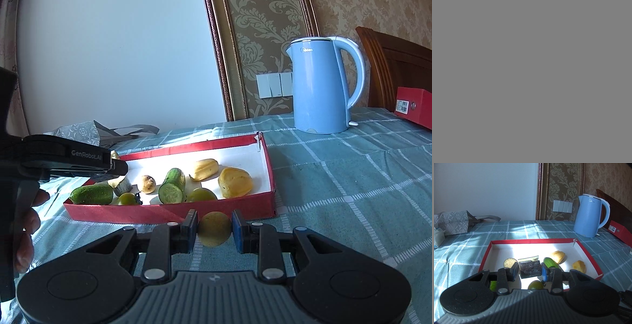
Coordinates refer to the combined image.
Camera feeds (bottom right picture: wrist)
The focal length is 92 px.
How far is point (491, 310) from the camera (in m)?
0.039
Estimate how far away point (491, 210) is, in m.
0.636
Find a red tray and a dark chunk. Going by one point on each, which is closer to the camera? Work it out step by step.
Red tray: at (588, 255), depth ≈ 25.3 cm
Dark chunk: at (530, 269), depth ≈ 13.2 cm
Depths: 13.2 < 25.3
Answer: dark chunk
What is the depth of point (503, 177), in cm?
52.9
